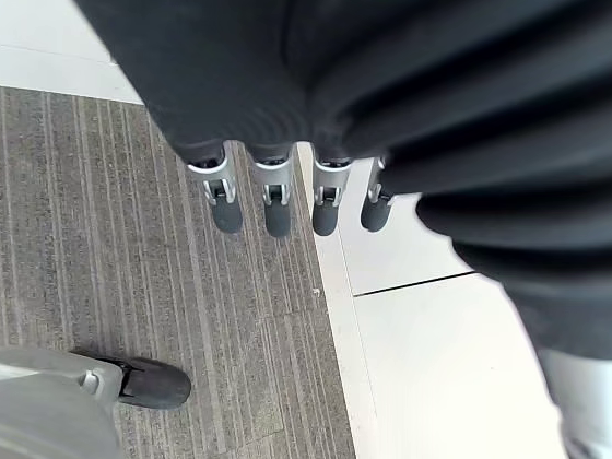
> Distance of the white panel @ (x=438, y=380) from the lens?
The white panel @ (x=438, y=380) sits about 0.516 m away.
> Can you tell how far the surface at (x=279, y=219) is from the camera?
Depth: 0.171 m.
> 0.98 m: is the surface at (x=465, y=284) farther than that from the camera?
No
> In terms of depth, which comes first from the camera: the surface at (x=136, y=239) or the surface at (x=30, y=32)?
Pretty sure it's the surface at (x=30, y=32).
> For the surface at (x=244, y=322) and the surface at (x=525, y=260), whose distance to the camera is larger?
The surface at (x=244, y=322) is deeper.
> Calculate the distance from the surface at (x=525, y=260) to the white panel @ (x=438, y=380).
Close to 0.531 m.
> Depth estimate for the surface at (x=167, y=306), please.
It's about 0.582 m away.
